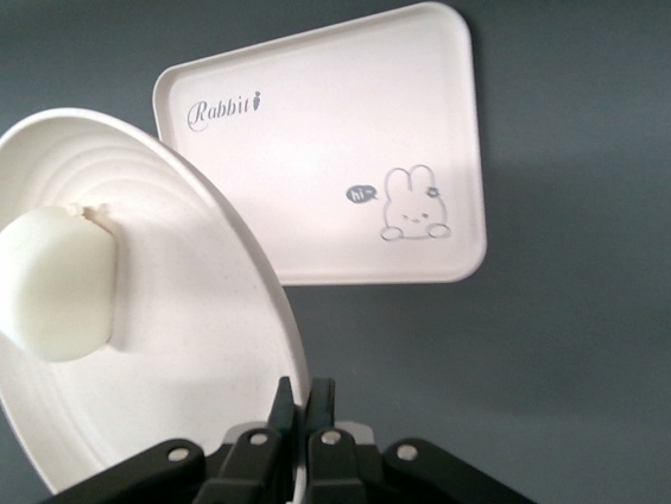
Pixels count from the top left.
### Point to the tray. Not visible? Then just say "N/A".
column 336, row 140

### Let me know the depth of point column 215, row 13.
41.9 centimetres

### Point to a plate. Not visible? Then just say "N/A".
column 182, row 296

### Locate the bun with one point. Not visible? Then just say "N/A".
column 50, row 282

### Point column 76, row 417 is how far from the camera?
23.3 centimetres

